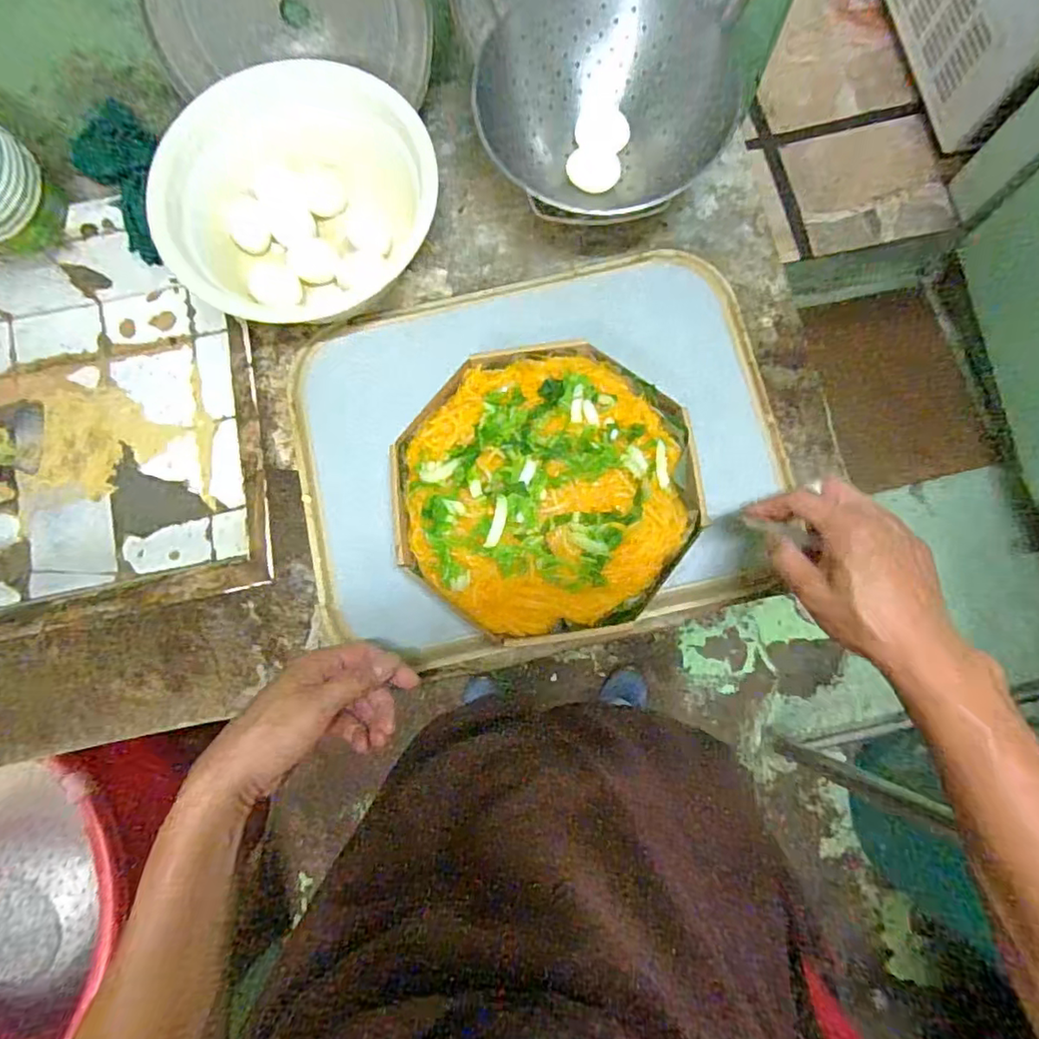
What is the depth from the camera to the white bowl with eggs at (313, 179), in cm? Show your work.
Edges: (146, 191), (438, 191)
Physical span parallel to the image plane ≈ 29.0 cm
Apparent span = 438 - 146 = 292 px
Focal length ≈ 590 px
Depth = focal length × physical span / apparent span = 590 × 29.0 / 292 = 58.6 cm
